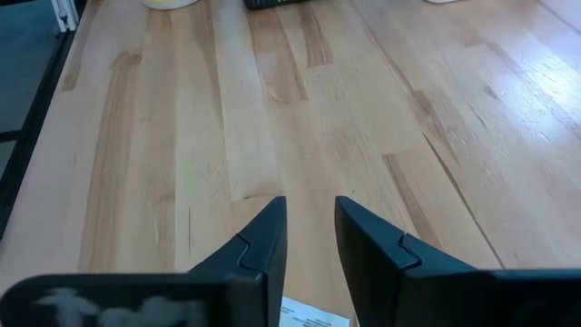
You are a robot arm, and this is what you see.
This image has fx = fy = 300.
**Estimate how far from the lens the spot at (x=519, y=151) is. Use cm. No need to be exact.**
Approximately 24 cm

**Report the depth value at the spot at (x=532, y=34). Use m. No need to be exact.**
Approximately 0.32 m

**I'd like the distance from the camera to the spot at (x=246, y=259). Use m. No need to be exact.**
Approximately 0.06 m

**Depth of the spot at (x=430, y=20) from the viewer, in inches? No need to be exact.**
Approximately 14 in

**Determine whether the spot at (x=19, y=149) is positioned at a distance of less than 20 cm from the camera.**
No

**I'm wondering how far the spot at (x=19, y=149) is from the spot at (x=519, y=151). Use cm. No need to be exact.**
Approximately 46 cm

